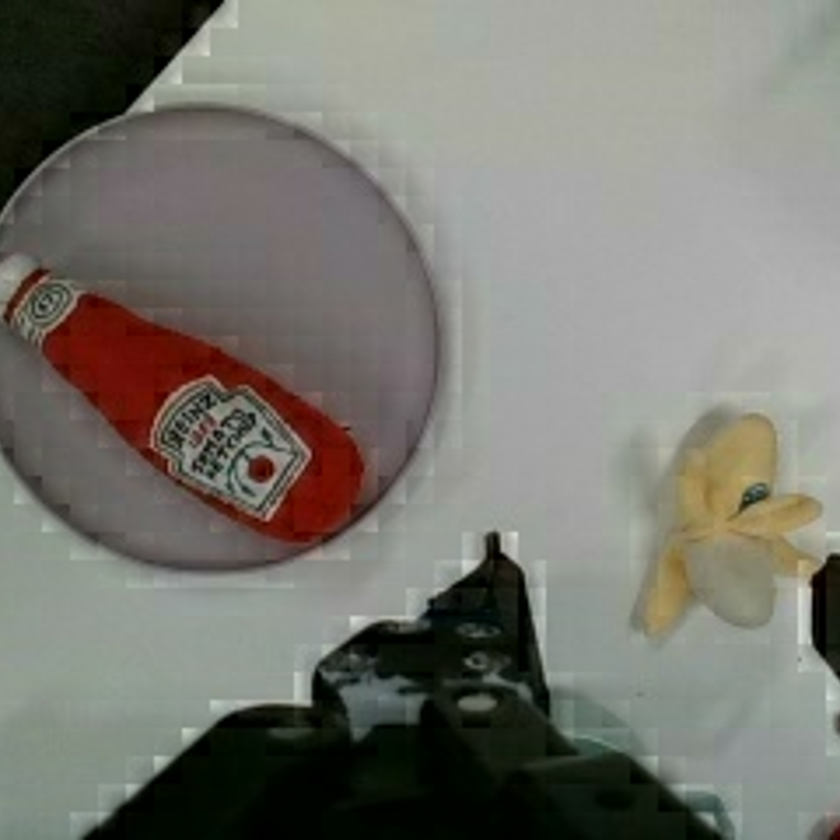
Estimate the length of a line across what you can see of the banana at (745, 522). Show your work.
Real span ≈ 10.4 cm
Opposite edges: (722, 614), (770, 427)
Span in pixels = sqrt((770 - 722)^2 + (614 - 427)^2) = 193 px
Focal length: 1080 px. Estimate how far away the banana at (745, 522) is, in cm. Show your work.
Distance = focal length * real span / span in pixels = 1080 * 10.4 / 193 = 58.2 cm
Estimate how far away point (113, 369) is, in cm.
53.2
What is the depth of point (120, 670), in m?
0.582
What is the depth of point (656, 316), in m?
0.585
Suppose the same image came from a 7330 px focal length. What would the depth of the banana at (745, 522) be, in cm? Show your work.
Distance = focal length * real span / span in pixels = 7330 * 10.4 / 193 = 395.0 cm
